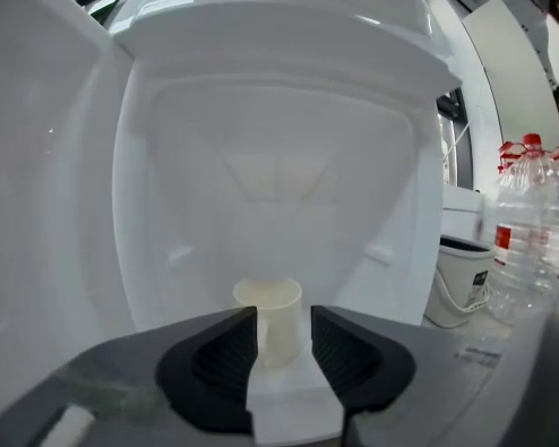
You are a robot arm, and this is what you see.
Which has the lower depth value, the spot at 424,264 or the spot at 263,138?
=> spot at 424,264
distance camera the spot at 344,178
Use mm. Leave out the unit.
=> 246
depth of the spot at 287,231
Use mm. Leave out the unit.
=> 286
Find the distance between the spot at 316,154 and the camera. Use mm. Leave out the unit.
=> 256
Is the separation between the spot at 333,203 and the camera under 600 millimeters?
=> yes
